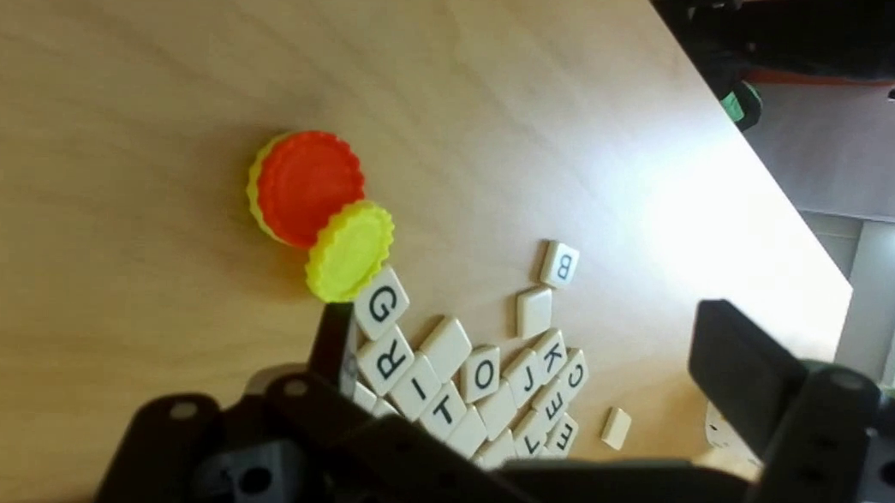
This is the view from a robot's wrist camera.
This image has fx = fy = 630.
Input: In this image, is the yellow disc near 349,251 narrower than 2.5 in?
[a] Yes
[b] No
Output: [a] Yes
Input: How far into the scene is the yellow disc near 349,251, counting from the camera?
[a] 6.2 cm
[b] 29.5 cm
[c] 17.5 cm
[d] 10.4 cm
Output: [c] 17.5 cm
